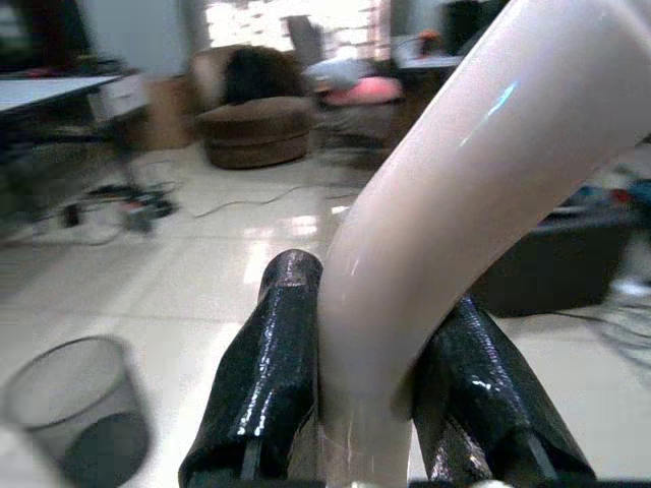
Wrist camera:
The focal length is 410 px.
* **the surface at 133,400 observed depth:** 83.8 cm
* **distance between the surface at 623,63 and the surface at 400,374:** 7.4 cm
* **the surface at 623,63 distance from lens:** 8.0 cm
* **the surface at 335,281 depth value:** 6.8 cm
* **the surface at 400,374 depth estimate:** 6.8 cm
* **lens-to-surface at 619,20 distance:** 7.8 cm
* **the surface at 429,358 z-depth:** 6.5 cm
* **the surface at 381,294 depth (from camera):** 6.2 cm
